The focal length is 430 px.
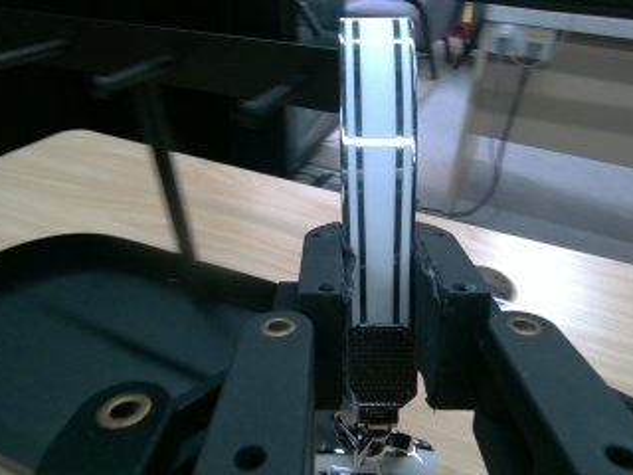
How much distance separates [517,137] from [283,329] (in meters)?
1.462

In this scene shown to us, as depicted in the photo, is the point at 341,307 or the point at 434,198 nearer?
the point at 341,307

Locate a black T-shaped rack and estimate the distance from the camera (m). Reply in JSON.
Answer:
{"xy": [149, 50], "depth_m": 0.202}

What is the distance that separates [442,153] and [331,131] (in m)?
0.556

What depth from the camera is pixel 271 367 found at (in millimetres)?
61

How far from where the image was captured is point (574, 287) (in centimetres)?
34.4

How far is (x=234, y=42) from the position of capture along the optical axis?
0.185 meters

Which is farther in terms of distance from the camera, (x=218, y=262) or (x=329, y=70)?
(x=218, y=262)

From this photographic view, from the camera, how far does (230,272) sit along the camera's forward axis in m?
0.306

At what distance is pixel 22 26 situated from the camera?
0.726 ft

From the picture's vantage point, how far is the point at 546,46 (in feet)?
3.806

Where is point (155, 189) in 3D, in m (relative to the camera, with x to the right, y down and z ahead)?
(-0.169, -0.051, 0.462)

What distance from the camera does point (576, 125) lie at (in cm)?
124.9

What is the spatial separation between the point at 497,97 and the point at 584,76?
23.9 cm

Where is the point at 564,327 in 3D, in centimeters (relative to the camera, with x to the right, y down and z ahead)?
(18.6, 6.8, 31.1)

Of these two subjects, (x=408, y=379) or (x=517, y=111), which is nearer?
(x=408, y=379)

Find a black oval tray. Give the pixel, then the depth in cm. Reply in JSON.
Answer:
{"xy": [42, 335], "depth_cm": 29.9}

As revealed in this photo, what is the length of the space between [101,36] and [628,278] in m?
0.420

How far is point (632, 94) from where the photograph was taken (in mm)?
1150
